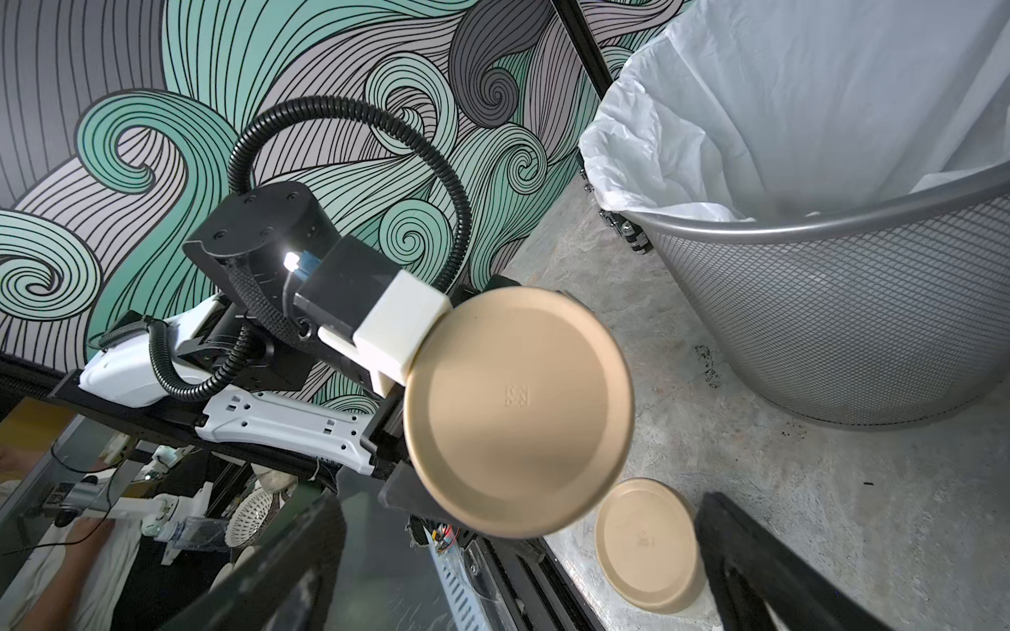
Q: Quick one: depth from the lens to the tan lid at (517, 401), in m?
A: It's about 0.120 m away.
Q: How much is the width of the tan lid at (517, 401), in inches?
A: Approximately 3.0 in.
